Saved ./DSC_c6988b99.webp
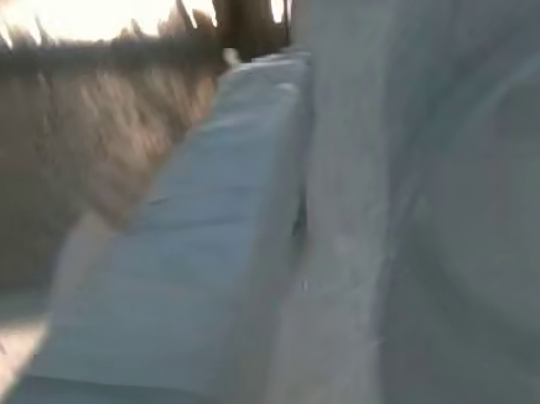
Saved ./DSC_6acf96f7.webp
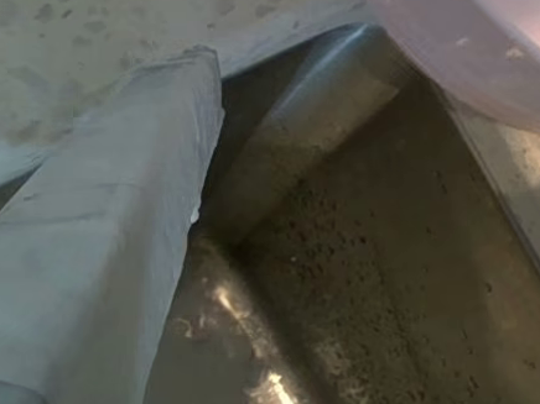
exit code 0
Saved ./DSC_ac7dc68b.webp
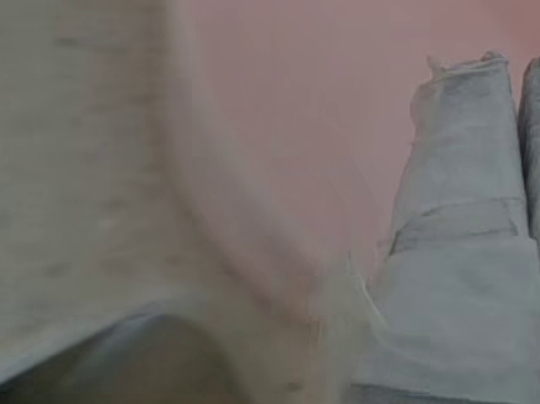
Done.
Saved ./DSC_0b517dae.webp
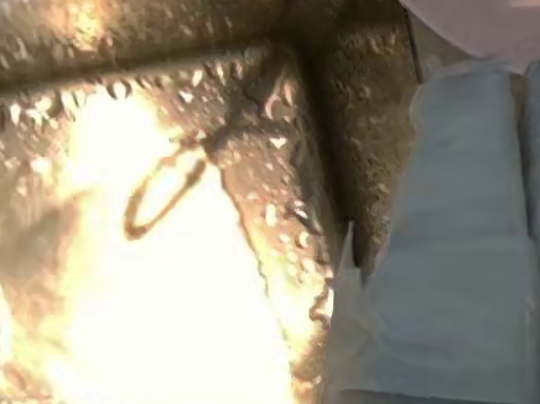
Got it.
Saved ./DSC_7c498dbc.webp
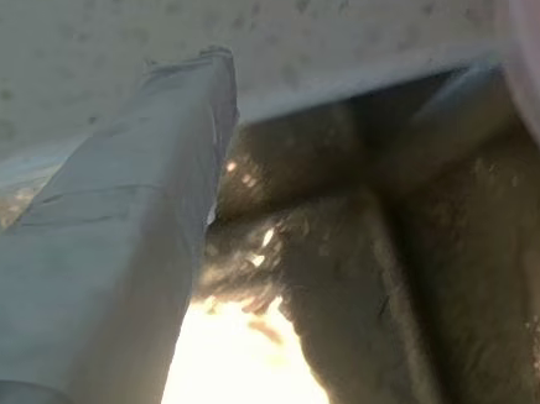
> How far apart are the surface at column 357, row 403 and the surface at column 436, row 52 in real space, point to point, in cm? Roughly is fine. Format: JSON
{"result_cm": 27}
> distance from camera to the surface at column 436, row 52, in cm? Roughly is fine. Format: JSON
{"result_cm": 19}
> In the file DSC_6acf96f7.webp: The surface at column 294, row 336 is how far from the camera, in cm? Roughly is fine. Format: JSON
{"result_cm": 37}
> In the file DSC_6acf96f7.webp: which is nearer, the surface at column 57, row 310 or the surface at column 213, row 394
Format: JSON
{"result": "surface at column 57, row 310"}
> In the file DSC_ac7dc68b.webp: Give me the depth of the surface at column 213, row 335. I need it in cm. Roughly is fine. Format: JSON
{"result_cm": 17}
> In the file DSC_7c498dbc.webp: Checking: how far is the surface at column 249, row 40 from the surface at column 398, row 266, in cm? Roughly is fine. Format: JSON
{"result_cm": 24}
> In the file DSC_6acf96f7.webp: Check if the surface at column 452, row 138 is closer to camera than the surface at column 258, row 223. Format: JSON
{"result": true}
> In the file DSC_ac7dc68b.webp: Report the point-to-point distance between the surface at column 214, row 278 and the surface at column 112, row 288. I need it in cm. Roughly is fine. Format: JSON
{"result_cm": 2}
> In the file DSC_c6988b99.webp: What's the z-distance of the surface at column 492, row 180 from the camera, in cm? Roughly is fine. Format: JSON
{"result_cm": 19}
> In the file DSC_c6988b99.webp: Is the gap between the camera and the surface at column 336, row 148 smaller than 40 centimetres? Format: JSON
{"result": true}
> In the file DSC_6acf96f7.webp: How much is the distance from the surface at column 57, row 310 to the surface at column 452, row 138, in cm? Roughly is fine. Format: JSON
{"result_cm": 11}
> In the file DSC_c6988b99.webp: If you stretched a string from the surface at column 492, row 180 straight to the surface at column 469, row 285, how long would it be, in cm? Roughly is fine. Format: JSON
{"result_cm": 3}
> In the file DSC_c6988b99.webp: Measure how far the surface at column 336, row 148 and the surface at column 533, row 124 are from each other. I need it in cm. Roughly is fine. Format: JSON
{"result_cm": 5}
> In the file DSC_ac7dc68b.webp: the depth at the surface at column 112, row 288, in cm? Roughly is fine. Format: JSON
{"result_cm": 16}
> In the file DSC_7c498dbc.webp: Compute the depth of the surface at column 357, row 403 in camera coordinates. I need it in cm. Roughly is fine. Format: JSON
{"result_cm": 42}
